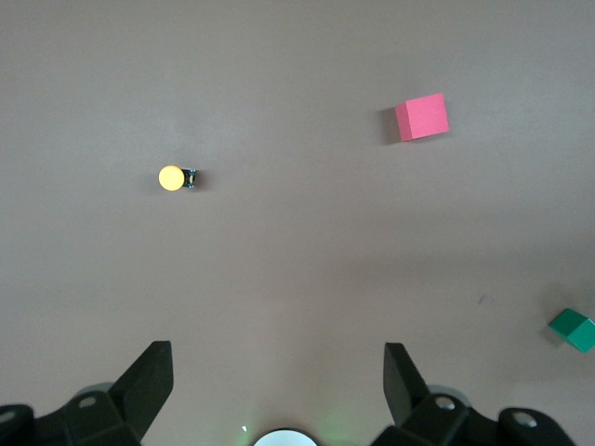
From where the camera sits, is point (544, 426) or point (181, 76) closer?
point (544, 426)

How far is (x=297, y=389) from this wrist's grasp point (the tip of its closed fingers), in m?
0.593

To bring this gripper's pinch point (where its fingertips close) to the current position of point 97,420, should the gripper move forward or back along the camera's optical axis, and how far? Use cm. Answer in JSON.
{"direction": "back", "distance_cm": 6.8}

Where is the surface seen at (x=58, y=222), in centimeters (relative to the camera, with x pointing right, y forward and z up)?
(-43.4, 64.1, 0.8)

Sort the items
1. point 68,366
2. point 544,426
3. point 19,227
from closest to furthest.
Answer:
point 544,426, point 19,227, point 68,366

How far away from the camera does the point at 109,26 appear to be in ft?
1.930

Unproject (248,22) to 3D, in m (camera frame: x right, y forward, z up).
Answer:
(-0.085, 0.589, 0.336)

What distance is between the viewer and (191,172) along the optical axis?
0.597m

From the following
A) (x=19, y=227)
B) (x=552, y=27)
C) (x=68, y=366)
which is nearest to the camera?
(x=552, y=27)

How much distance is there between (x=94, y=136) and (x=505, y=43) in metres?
0.714

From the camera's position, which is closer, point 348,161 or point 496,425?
point 496,425

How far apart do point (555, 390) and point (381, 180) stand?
1.788ft

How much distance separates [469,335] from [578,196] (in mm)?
319

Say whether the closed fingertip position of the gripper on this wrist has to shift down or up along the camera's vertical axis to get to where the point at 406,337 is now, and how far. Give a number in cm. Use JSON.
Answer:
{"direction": "down", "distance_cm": 14.8}

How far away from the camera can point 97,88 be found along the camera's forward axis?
1.982 ft

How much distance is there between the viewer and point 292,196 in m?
0.636

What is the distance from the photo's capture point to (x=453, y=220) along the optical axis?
25.42 inches

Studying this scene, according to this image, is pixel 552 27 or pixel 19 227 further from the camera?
pixel 19 227

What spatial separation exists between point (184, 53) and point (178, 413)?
0.670 metres

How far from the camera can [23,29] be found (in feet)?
1.930

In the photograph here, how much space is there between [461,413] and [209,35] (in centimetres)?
64.4

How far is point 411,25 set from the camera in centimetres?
59.1

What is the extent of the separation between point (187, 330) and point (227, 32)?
0.531m

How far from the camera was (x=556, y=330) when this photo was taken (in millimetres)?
666

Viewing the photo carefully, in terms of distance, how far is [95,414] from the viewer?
99mm

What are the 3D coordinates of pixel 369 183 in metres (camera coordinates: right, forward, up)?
(0.121, 0.633, 0.076)

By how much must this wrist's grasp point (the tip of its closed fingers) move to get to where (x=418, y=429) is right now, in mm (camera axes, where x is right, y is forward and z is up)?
(41, -73, 10)
